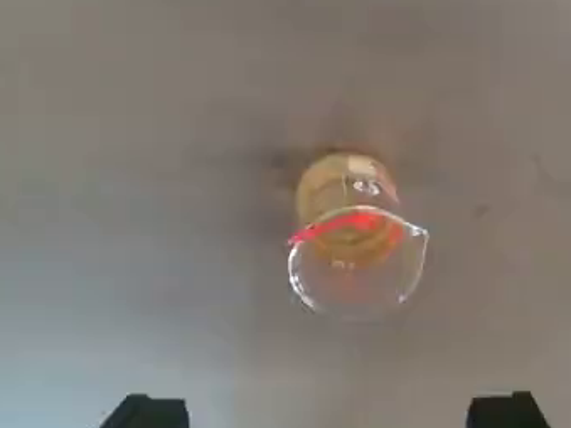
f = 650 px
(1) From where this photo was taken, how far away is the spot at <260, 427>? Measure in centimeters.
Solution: Roughly 56.8 cm.
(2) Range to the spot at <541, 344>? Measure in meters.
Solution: That's 0.518 m.
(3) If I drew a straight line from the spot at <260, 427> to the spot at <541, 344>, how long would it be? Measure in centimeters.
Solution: 24.8 cm or so.
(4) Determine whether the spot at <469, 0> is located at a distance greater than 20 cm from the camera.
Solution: Yes.
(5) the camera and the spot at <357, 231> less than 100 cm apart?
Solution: Yes.
